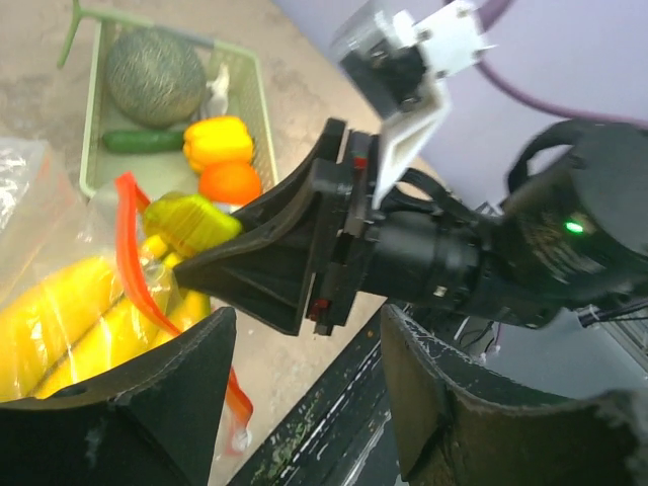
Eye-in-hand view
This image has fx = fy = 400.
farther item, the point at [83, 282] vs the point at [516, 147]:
point at [516, 147]
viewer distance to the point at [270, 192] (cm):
23
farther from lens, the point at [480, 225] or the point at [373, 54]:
point at [480, 225]
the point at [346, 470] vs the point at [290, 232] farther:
point at [346, 470]
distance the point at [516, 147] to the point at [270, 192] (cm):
65
